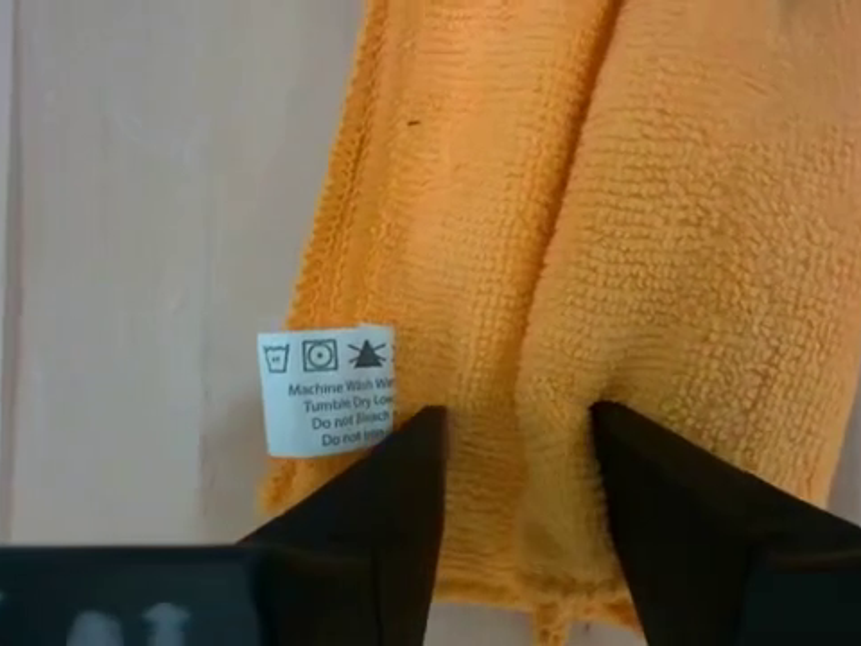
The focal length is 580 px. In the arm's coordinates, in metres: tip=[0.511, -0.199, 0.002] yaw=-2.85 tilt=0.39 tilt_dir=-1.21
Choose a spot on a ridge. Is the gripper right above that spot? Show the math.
Ridge: at (515, 359)
Where the gripper would land: (515, 429)
Gap right in the image ≈ 0.000 m
Gap up in the image ≈ 0.014 m
Image right, in the arm's axes = (cos(yaw), sin(yaw)) = (cos(-2.85), sin(-2.85)) = (-0.958, -0.287)
Image up, in the arm's axes = (-sin(yaw), cos(yaw)) = (0.287, -0.958)
Move = gap right × image right + gap up × image up = 0.000 × (-0.958, -0.287) + 0.014 × (0.287, -0.958) = (0.004, -0.013) m
Goal = tip + move = (0.511, -0.199) + (0.004, -0.013) = (0.515, -0.212) m
Distance to move = √(0.004² + (-0.013)²) = 0.014 m
Lined up (within 0.02 m)? 0.014 < 0.02, so yes
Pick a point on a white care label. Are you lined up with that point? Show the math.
White care label: at (325, 390)
Where the gripper would land: (515, 429)
Gap right in the image ≈ -0.036 m
Gap up in the image ≈ 0.008 m
Image right, in the arm's axes = (cos(yaw), sin(yaw)) = (cos(-2.85), sin(-2.85)) = (-0.958, -0.287)
Image up, in the arm's axes = (-sin(yaw), cos(yaw)) = (0.287, -0.958)
Move = gap right × image right + gap up × image up = -0.036 × (-0.958, -0.287) + 0.008 × (0.287, -0.958) = (0.037, 0.003) m
Goal = tip + move = (0.511, -0.199) + (0.037, 0.003) = (0.548, -0.196) m
Distance to move = √(0.037² + 0.003²) = 0.037 m
Lined up (within 0.02 m)? 0.037 ≥ 0.02, so no
